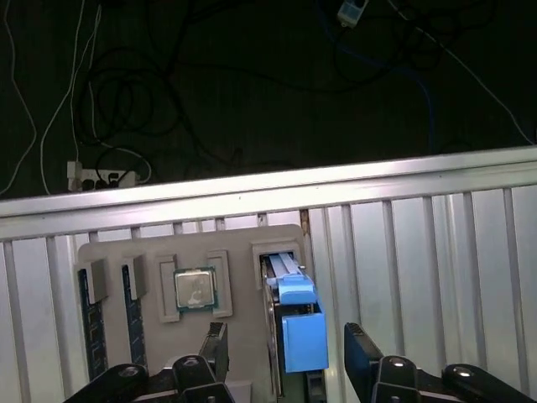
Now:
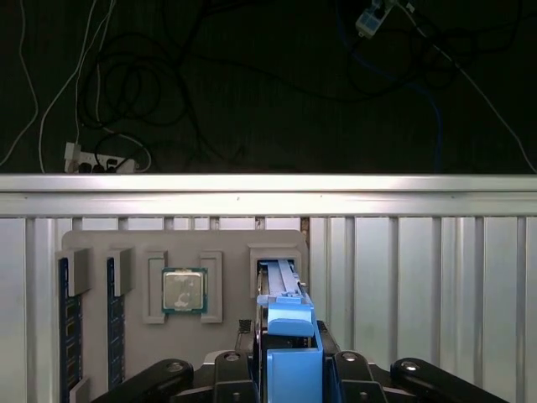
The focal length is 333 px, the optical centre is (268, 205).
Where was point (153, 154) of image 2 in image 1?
[152, 164]
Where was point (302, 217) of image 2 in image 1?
[301, 210]
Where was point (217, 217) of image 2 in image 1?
[222, 218]
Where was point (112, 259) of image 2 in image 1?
[126, 266]
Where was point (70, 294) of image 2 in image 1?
[91, 302]
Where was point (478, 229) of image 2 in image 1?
[467, 204]
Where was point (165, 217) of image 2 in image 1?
[174, 223]
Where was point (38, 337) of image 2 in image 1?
[67, 346]
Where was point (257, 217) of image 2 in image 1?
[259, 214]
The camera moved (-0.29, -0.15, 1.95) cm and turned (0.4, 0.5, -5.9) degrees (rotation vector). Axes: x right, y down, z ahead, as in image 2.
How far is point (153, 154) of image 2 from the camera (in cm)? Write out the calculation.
Same point in image 1: (152, 164)
Lens distortion: small
With the camera's turn undone = (152, 164) rotated by (-0.4, -0.5, 5.9) degrees = (154, 154)
Parallax in x = 154 - 153 = 1 px, too small to triangulate
Depth: about 111.6 cm
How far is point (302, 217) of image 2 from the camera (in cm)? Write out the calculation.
Same point in image 1: (301, 210)
Lens distortion: small
With the camera's turn undone = (301, 210) rotated by (-0.4, -0.5, 5.9) degrees = (297, 216)
Parallax in x = 297 - 302 = -5 px, too small to triangulate
Depth: about 29.8 cm
